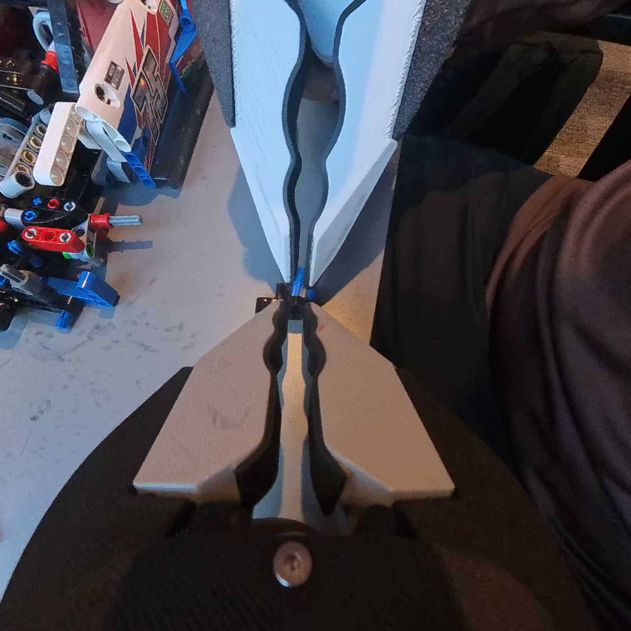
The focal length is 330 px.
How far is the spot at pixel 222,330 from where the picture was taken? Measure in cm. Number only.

16.0

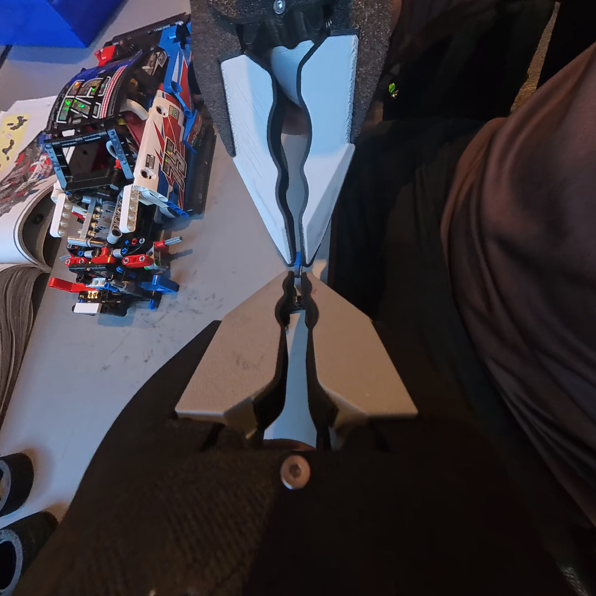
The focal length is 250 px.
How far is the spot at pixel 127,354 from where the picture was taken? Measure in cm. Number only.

21.1

